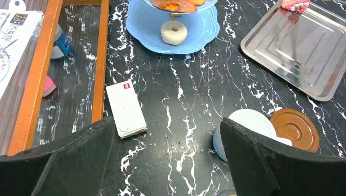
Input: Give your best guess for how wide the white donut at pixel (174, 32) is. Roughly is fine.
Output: about 0.07 metres
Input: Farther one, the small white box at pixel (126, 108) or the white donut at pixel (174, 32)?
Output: the white donut
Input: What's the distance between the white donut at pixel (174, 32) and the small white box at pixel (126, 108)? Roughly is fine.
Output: about 0.23 metres
